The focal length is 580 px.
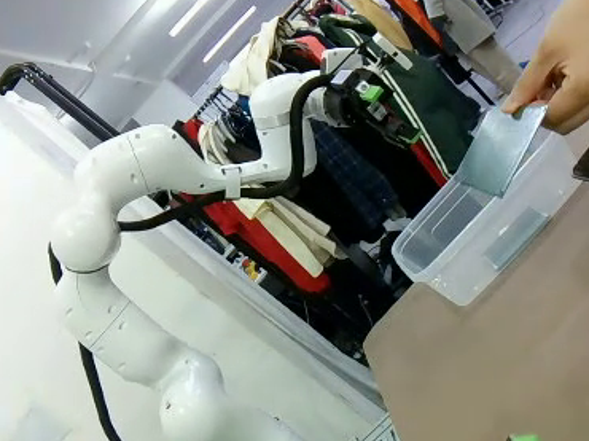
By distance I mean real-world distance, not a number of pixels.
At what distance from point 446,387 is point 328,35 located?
1.51 metres

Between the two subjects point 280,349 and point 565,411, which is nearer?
point 565,411

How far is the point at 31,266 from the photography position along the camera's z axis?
1.98 meters

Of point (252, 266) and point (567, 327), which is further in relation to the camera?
point (252, 266)

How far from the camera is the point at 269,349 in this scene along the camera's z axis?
80.11 inches

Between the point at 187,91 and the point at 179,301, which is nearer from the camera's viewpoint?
the point at 179,301

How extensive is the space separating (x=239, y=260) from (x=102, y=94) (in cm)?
306.1

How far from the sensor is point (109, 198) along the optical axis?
2.866ft

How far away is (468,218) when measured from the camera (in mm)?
971

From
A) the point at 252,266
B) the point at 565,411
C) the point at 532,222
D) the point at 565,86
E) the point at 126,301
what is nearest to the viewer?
the point at 565,86

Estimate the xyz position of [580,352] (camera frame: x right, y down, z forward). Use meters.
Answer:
(0.316, 0.141, 0.571)

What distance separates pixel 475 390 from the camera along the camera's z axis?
0.68 m

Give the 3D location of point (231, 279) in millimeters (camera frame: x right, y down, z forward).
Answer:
(-256, 235, 2315)

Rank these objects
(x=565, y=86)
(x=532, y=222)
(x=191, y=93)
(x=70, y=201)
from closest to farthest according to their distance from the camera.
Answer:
(x=565, y=86), (x=532, y=222), (x=70, y=201), (x=191, y=93)

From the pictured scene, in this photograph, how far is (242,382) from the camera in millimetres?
2057

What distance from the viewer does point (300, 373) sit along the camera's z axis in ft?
6.74

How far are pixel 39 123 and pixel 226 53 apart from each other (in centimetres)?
532.7

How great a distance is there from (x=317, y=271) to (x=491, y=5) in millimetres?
6152

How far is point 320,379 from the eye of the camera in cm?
211.4

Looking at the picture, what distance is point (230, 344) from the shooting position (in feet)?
6.64

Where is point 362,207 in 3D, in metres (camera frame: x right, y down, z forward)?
(0.241, -0.047, 2.053)

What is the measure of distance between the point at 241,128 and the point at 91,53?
2.54m

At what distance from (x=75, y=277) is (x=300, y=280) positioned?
4.791ft
